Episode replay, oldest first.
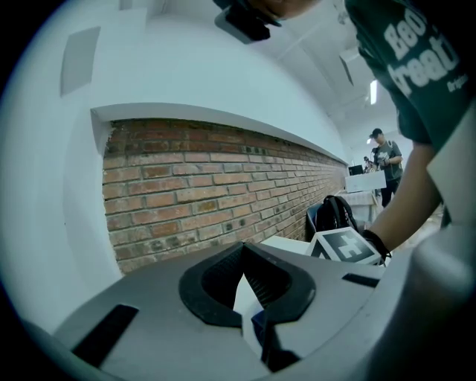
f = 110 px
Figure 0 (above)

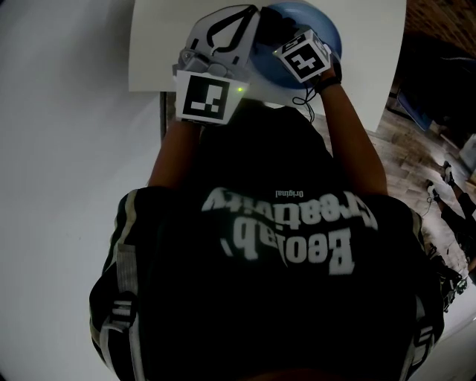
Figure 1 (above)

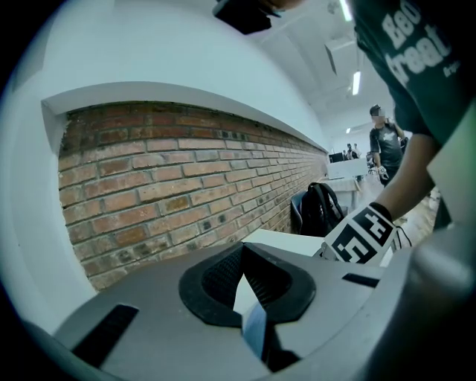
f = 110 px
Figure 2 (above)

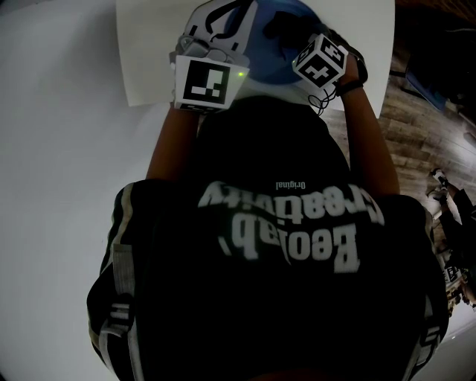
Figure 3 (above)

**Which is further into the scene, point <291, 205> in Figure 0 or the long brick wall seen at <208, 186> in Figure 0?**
Point <291, 205> in Figure 0

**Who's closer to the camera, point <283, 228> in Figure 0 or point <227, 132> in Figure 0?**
Point <227, 132> in Figure 0

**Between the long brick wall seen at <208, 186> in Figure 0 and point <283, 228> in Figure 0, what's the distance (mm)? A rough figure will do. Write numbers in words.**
Six hundred thirty-four millimetres

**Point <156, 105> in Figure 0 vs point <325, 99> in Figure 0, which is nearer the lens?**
Point <156, 105> in Figure 0

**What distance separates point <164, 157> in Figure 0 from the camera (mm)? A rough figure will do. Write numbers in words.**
Four hundred thirty-nine millimetres

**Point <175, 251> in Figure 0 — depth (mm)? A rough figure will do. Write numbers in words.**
Four hundred millimetres

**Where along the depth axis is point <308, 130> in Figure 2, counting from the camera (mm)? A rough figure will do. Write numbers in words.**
One thousand four hundred seventeen millimetres

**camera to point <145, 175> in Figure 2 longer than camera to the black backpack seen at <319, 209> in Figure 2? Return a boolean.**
False

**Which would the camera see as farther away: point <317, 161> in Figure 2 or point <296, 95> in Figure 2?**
Point <317, 161> in Figure 2

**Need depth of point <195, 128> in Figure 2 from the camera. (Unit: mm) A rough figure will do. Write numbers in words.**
Four hundred eighty-two millimetres

